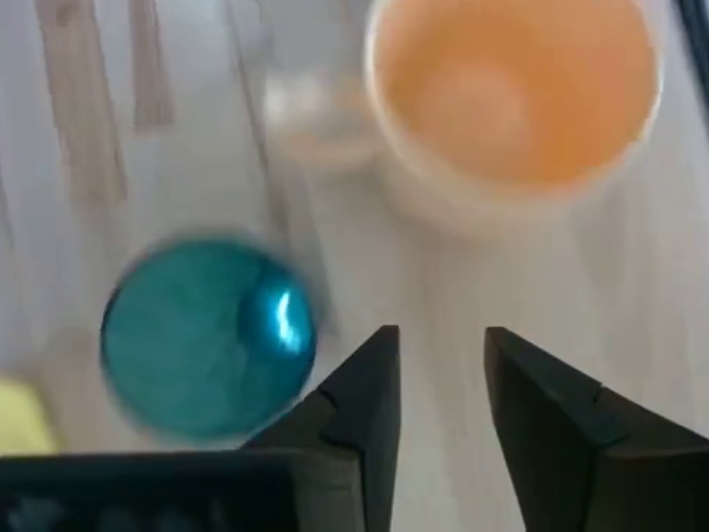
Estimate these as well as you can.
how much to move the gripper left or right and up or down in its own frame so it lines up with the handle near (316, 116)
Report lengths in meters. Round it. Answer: Left by 0.05 meters; up by 0.04 meters.
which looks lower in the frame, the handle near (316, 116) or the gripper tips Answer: The gripper tips.
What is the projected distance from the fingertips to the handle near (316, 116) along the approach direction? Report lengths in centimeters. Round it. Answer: 14 centimeters.
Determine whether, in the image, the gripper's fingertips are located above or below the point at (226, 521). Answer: Above.
